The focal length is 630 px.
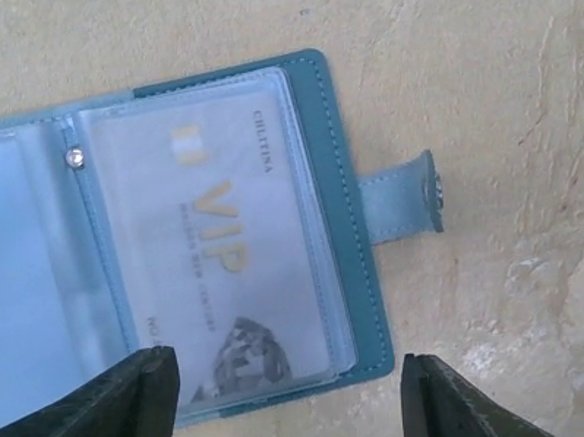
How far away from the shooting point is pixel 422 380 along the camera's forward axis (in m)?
0.119

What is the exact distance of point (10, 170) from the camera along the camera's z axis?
182 millimetres

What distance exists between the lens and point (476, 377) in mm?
206

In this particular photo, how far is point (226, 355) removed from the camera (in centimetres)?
18.9

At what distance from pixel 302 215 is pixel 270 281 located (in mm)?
22

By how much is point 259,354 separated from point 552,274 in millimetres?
100

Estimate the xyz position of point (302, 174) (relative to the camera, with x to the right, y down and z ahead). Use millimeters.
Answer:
(3, -13, 190)

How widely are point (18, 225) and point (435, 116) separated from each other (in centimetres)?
12.9

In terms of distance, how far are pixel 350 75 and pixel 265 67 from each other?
0.090 feet

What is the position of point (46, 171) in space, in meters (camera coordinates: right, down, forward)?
(-0.070, -0.013, 0.186)

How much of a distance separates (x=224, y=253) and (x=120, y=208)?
0.032m

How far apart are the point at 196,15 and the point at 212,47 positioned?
10 millimetres

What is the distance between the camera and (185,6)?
0.637 feet

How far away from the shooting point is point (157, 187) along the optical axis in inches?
7.31

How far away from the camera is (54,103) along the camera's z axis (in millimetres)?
193

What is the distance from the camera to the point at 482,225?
20.3cm

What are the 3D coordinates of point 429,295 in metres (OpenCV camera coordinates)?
(0.045, 0.025, 0.203)

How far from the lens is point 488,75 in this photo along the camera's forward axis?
20.1 cm
